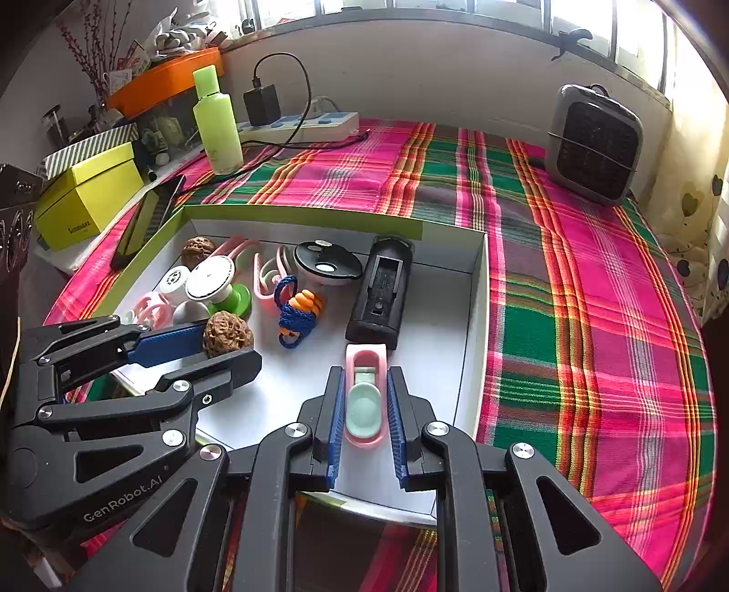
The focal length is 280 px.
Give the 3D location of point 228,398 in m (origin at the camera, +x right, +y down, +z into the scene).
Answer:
(-0.072, 0.050, 0.134)

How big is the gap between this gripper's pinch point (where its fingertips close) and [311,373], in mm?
30

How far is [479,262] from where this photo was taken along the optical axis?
148 mm

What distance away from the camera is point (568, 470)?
0.094 metres

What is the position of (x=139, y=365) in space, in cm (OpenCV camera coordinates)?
(-15.6, 4.2, 14.7)

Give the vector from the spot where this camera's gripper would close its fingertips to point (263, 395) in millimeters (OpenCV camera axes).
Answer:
(-52, 10, 6)

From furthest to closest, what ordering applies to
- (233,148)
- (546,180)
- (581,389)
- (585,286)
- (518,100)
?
(518,100), (233,148), (546,180), (585,286), (581,389)

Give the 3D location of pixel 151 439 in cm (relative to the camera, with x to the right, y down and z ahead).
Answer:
(-6.6, 4.2, 6.1)

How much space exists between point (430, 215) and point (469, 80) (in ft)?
1.206

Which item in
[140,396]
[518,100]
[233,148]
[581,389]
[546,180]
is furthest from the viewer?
[518,100]

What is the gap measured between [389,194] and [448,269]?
0.101 meters

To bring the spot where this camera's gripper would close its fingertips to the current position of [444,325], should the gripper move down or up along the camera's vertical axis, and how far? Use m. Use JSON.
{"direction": "up", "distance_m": 0.026}

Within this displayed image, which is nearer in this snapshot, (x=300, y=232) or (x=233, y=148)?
(x=300, y=232)

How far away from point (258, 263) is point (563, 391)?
0.649 feet

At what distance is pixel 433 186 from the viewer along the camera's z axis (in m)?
0.243

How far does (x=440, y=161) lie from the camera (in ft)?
0.919

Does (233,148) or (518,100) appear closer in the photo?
(233,148)

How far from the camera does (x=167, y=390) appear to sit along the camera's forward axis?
0.084 m

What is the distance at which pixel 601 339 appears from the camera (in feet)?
0.445

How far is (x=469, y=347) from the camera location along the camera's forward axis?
0.440ft

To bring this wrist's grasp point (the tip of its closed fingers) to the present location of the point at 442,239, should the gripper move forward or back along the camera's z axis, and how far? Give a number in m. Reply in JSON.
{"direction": "forward", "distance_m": 0.029}

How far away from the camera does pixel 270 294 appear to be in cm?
15.8

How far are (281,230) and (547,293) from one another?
0.191 metres

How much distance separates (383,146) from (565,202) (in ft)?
0.749

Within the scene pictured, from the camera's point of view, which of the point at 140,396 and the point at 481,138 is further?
the point at 481,138

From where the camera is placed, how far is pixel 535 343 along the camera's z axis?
0.462 feet

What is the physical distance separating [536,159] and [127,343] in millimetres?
463
